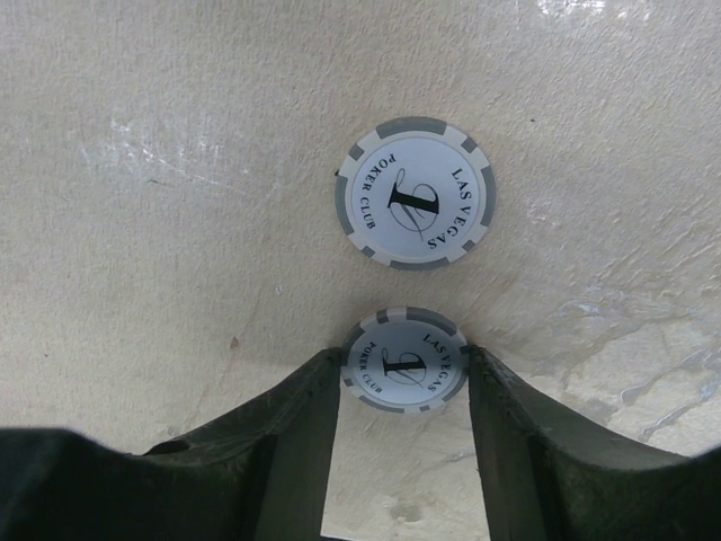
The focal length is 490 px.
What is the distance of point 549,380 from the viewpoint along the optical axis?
0.15 metres

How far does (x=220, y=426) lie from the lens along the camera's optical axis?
87mm

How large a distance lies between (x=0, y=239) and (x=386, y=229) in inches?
4.09

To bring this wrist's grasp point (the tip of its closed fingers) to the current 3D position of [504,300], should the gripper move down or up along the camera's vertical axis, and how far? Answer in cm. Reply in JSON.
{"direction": "up", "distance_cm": 2.0}

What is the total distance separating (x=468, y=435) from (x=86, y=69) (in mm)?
151

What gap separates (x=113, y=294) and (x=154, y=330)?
1.5 cm

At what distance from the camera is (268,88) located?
0.11 m

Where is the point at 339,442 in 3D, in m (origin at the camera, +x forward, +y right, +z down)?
(0.171, -0.007, 0.060)

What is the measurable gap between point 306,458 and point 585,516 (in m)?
0.07

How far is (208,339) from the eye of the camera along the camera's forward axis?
152 millimetres

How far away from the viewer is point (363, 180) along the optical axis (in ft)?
0.40

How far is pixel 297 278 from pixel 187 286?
3.2 cm

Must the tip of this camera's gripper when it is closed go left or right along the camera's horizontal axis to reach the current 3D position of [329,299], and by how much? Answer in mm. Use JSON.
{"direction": "left", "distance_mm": 21}

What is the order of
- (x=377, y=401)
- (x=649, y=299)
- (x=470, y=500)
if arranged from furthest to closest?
1. (x=470, y=500)
2. (x=377, y=401)
3. (x=649, y=299)

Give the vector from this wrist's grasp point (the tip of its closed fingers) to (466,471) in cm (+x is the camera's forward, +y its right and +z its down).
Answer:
(2.7, 2.6, 4.5)

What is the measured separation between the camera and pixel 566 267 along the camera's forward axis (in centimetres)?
13.1

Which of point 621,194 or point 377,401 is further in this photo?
point 377,401

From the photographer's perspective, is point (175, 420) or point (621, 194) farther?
point (175, 420)

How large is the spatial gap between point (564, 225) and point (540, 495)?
0.08 meters

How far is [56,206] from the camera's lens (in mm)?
134

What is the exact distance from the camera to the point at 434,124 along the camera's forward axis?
11.3 centimetres

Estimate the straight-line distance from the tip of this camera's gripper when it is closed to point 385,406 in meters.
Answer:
0.02

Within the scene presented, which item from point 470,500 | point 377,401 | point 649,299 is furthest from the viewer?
point 470,500

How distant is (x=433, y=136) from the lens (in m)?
0.11

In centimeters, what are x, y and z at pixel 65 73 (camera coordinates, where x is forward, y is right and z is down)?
(11.6, -6.6, -4.4)

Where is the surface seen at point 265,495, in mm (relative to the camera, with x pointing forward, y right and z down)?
(74, -14, 34)
